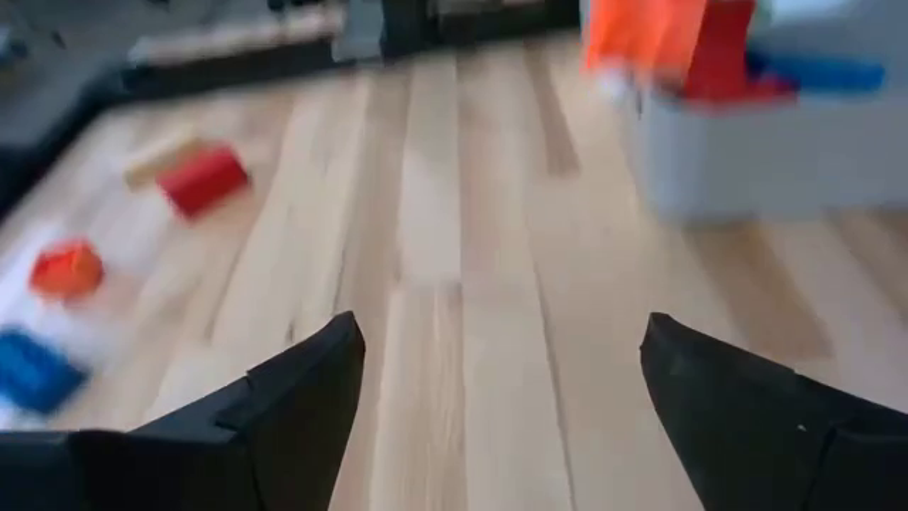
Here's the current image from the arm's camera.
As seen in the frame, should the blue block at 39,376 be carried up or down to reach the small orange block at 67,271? up
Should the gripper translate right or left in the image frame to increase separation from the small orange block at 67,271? right
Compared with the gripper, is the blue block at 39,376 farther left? yes
